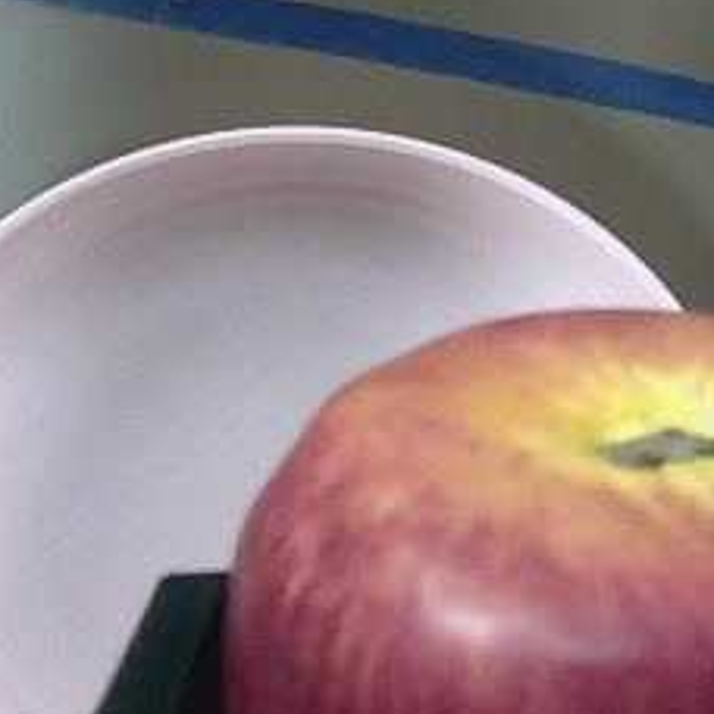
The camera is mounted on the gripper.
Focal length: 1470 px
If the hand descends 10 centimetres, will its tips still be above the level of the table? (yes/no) yes
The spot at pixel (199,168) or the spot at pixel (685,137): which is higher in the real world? the spot at pixel (199,168)
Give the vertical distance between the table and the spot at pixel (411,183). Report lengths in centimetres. about 2.2 centimetres
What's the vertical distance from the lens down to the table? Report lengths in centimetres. about 30.9 centimetres
